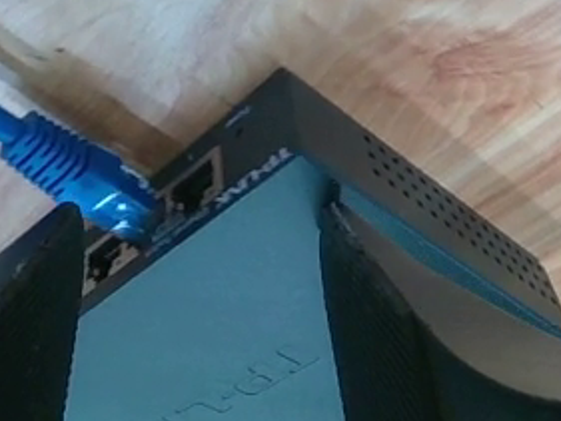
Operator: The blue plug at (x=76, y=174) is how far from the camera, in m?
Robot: 0.148 meters
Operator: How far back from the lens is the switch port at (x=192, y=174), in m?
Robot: 0.160 meters
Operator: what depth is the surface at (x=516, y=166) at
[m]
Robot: 0.185 meters
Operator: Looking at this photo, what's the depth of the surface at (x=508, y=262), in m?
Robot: 0.193 meters
